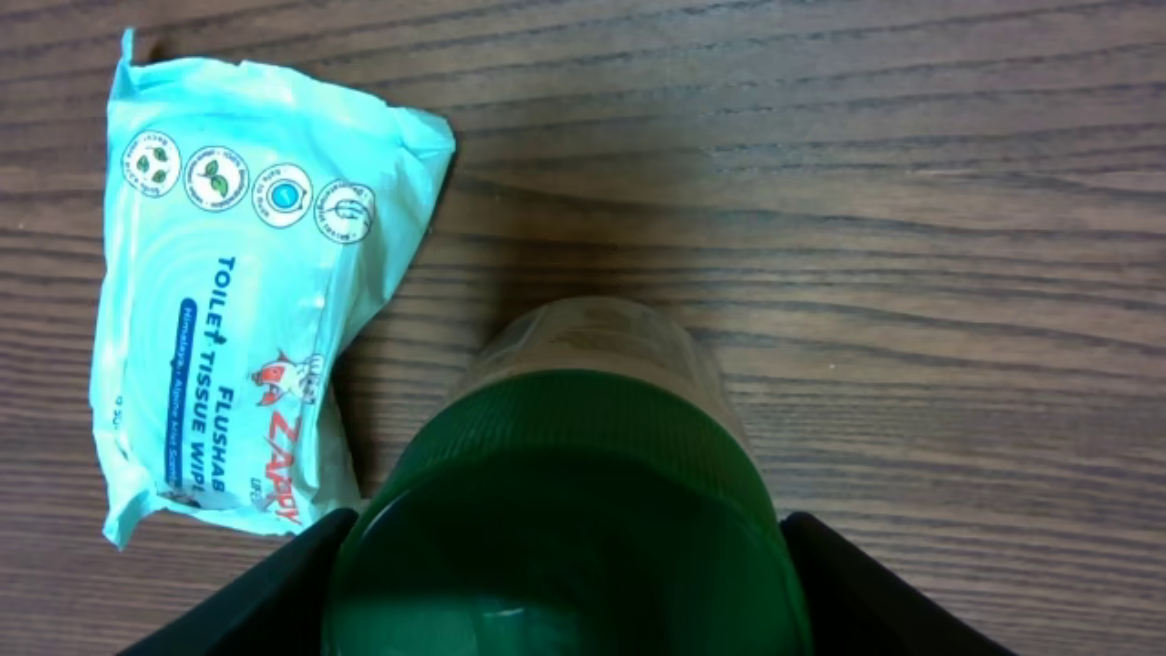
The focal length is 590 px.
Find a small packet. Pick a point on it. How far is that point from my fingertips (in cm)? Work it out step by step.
Where the fingertips would meet: at (576, 542), depth: about 9.5 cm
Small packet: at (277, 174), depth: about 12.9 cm
Forward = object depth - fingertip depth = 12.9 - 9.5 = 3.4 cm
Right of the fingertips: about -6.6 cm
Down from the fingertips: about -6.8 cm
Distance = sqrt(forward^2 + right^2 + down^2) = sqrt(3.4^2 + (-6.6)^2 + (-6.8)^2) = 10.1 cm
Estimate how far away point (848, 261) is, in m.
0.143
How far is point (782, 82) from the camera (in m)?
0.135
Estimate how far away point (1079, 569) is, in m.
0.156
